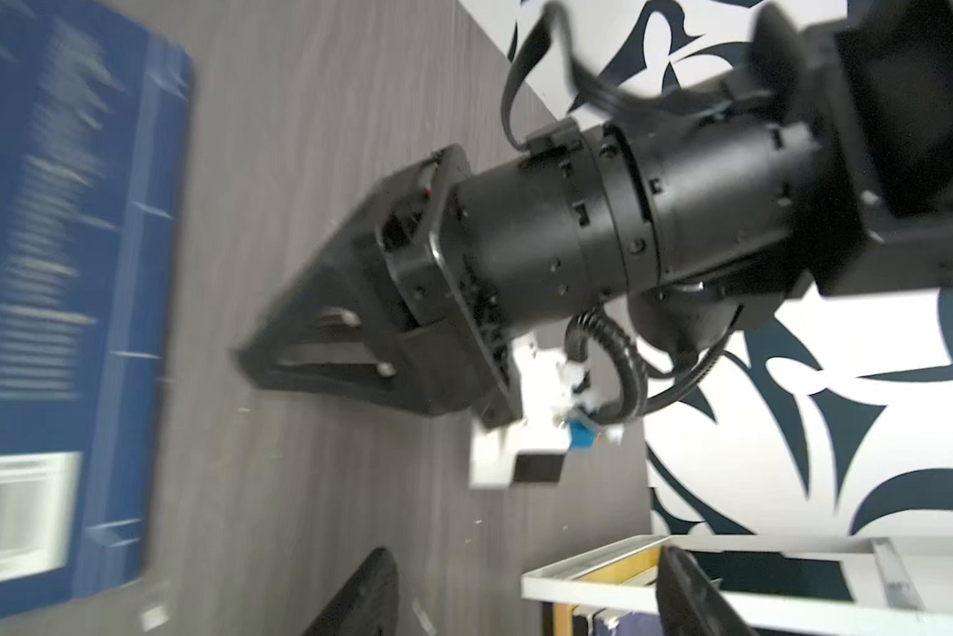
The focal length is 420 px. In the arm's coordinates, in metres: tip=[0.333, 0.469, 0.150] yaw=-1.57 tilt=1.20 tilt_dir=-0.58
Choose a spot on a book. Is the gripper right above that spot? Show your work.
Book: pixel (75, 81)
Where the gripper would land: (256, 555)
Error right in the picture ≈ -0.097 m
Error up in the picture ≈ 0.136 m
Picture right, in the arm's axes = (cos(yaw), sin(yaw)) = (cos(-1.57), sin(-1.57)) = (0.001, -1.000)
Picture up, in the arm's axes = (-sin(yaw), cos(yaw)) = (1.000, 0.001)
Move = error right · picture right + error up · picture up = -0.097 · (0.001, -1.000) + 0.136 · (1.000, 0.001) = (0.136, 0.097) m
Goal = tip + move = (0.333, 0.469) + (0.136, 0.097) = (0.469, 0.566) m
Length of the move = √(0.136² + 0.097²) = 0.167 m
Lined up (within 0.02 m)? 0.167 ≥ 0.02, so no
